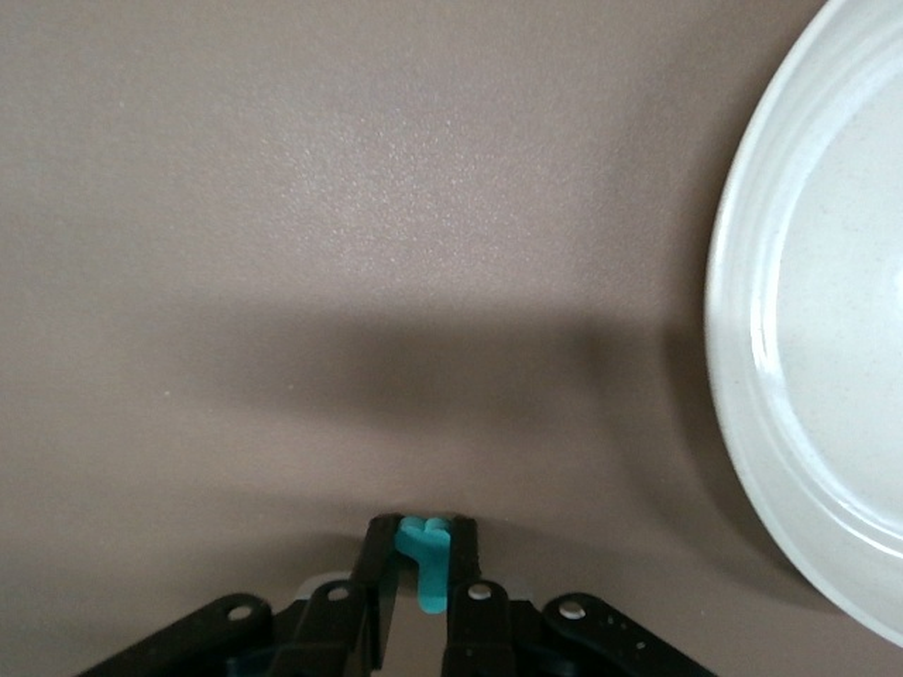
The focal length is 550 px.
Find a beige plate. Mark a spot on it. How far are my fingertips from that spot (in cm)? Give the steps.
Where the fingertips would meet: pixel (421, 551), depth: about 16.4 cm
Beige plate: pixel (819, 353), depth: about 14.9 cm
Ahead = object depth - fingertip depth = 14.9 - 16.4 = -1.5 cm
Right of the fingertips: about 11.0 cm
Down from the fingertips: about -6.0 cm
Distance = sqrt(ahead^2 + right^2 + down^2) = sqrt((-1.5)^2 + 11.0^2 + (-6.0)^2) = 12.6 cm
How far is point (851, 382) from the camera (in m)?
0.15
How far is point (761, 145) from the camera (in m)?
0.13
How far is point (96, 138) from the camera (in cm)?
14.3
